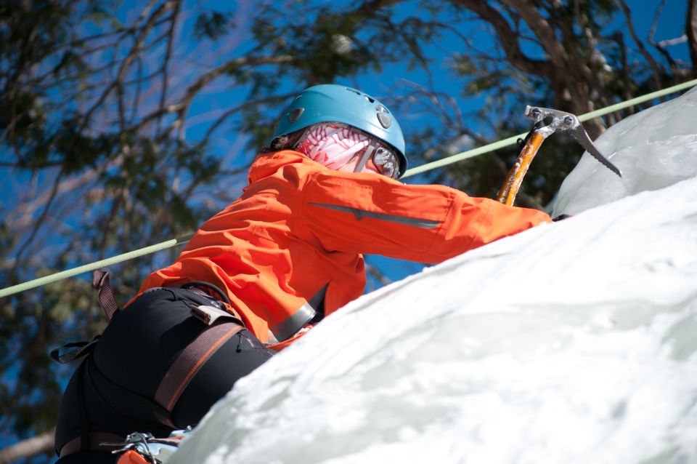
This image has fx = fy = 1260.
What's the depth to the blue helmet?

~9.3 ft

Distance of the jacket sleeve near (404, 217) from the lens?

~7.6 ft

What distance separates the harness strap near (190, 366) from the camera?

~7.2 ft

If you stretched a string from the blue helmet near (343, 113) straight to the jacket sleeve near (404, 217), how long would it be?

~1.9 ft

Of the ice axe and the spot at pixel (177, 328), which one is farther from the camera?

the ice axe

